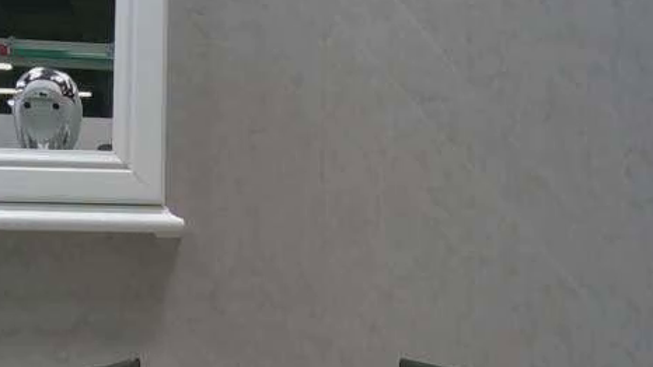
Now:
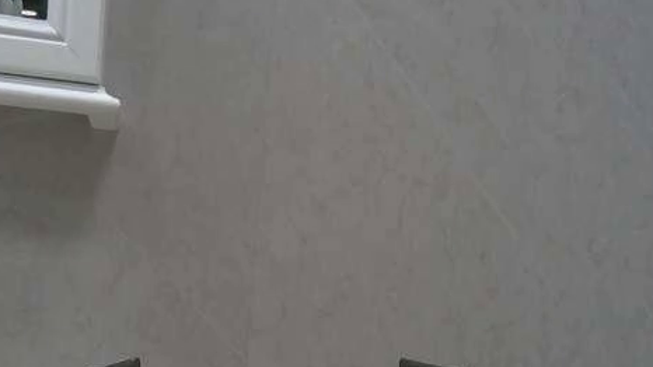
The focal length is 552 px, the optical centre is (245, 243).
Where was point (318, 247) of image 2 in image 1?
[388, 336]
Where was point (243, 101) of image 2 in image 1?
[301, 198]
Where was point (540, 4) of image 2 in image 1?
[593, 70]
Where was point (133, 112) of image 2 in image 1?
[196, 218]
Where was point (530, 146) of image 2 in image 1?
[600, 212]
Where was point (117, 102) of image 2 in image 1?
[180, 221]
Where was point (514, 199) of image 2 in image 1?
[590, 268]
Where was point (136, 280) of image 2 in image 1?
out of view
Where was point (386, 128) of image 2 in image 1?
[446, 210]
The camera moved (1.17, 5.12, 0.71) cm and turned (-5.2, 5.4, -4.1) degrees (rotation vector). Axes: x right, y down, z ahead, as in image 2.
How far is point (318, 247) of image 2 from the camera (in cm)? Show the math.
Same point in image 1: (388, 336)
Lens distortion: small
Corrected for the turn = (388, 336) rotated by (5.2, -5.4, 4.1) degrees = (327, 292)
Parallax in y = 292 - 247 = 45 px
Pixels from centre = 292 - 243 = 49 px
Depth = (focal length × move down - pixels from centre × move ahead) / parallax = (552 × 5.12 - 49 × 0.71) / 45 = (2826.24 - 34.79) / 45 = 2791.45 / 45 = 62.0 cm
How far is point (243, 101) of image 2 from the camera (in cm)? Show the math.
Same point in image 1: (301, 198)
Lens distortion: small
Corrected for the turn = (301, 198) rotated by (5.2, -5.4, 4.1) degrees = (254, 150)
Parallax in y = 150 - 101 = 49 px
Pixels from centre = 150 - 243 = -93 px
Depth = (focal length × move down - pixels from centre × move ahead) / parallax = (552 × 5.12 - (-93) × 0.71) / 49 = (2826.24 - (-66.03)) / 49 = 2892.27 / 49 = 59.0 cm
